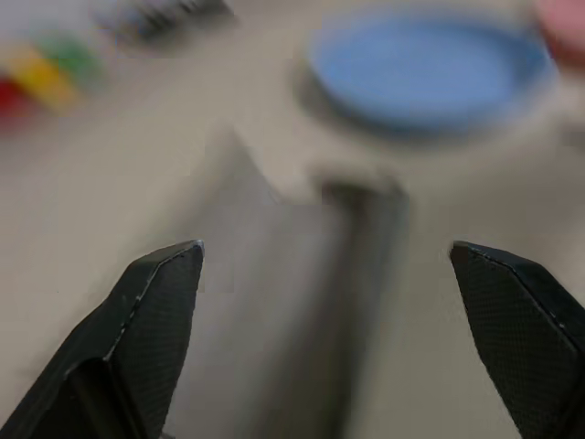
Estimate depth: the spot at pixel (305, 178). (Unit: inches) 10.4 in
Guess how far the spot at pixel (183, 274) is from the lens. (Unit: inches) 3.4 in
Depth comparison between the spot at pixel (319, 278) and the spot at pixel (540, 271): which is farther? the spot at pixel (319, 278)
